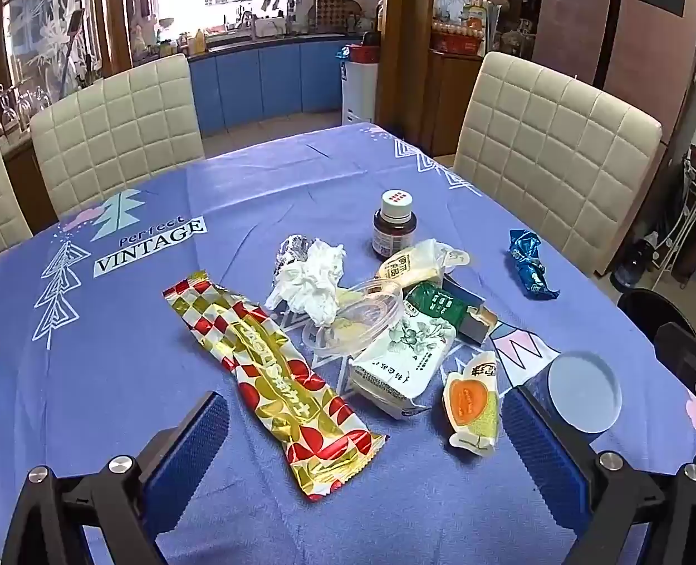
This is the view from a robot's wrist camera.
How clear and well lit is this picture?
The table is evenly lit and fairly sharp, while the window at the back is very bright.
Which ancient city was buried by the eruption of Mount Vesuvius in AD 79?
Pompeii
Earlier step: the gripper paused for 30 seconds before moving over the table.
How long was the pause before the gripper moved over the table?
30 seconds
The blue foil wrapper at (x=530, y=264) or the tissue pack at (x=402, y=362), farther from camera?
the blue foil wrapper
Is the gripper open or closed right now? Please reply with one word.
Open
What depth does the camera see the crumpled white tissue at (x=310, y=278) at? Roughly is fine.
29 cm
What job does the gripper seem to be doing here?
Clearing clutter off a table
